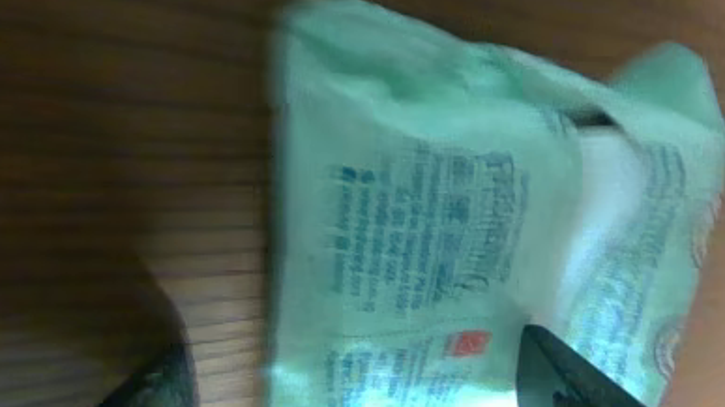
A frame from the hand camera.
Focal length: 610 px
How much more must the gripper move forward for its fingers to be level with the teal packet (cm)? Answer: approx. 1.3 centimetres
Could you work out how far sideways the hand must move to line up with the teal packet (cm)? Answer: right by 2.5 centimetres
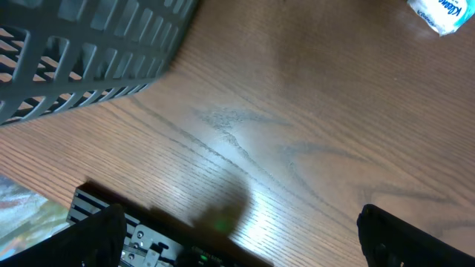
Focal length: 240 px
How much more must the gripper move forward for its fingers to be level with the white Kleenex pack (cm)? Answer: approx. 18.9 centimetres
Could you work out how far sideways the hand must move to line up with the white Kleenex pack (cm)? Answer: right by 20.2 centimetres
